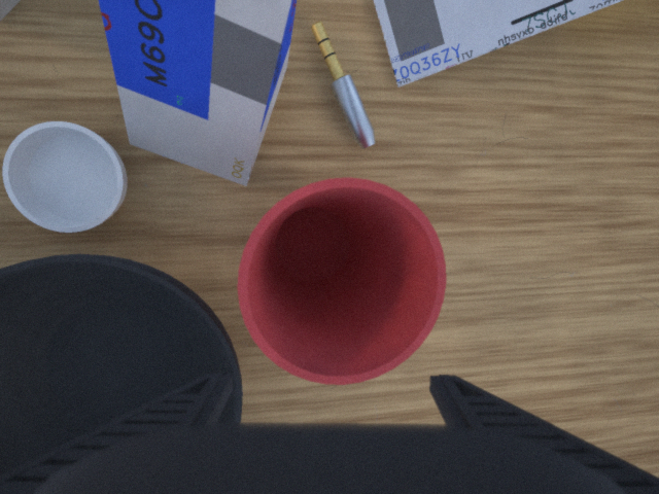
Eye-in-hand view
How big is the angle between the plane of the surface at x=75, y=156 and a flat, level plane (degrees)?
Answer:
0°
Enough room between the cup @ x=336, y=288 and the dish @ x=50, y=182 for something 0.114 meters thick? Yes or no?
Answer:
no
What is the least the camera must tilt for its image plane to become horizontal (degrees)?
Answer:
12°
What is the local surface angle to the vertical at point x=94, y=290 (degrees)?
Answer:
53°
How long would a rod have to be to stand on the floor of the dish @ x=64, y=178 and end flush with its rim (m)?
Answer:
0.012 meters
